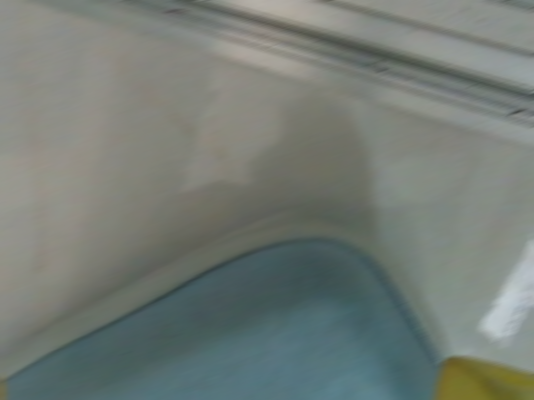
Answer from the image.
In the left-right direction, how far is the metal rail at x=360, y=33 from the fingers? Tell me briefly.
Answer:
Approximately 0.041 metres to the right.
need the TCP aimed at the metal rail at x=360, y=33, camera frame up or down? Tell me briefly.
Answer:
Needs to go up.
